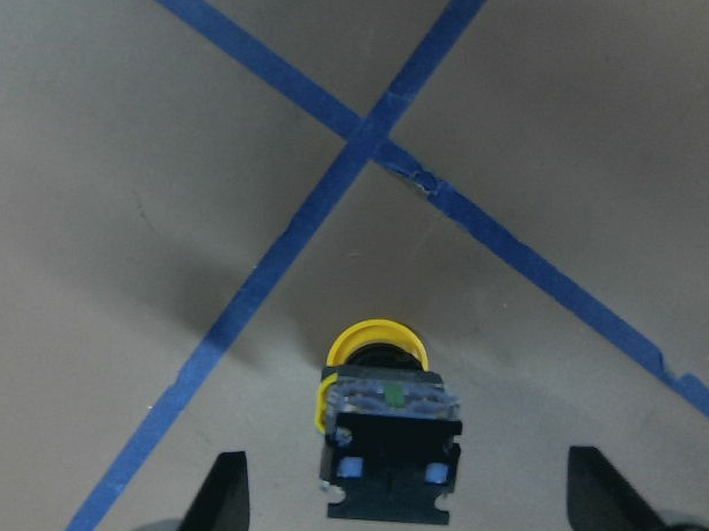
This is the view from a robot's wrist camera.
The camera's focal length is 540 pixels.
How much farther into the scene does the spot at pixel column 280, row 52 lie than the spot at pixel column 418, row 510 in cm?
About 4.9 centimeters

Camera-to-spot at pixel column 319, row 132 range in cm?
About 19.5 centimeters

How far is the spot at pixel column 114, row 481 from me, looking through this camera in cm?
About 21.6 centimeters

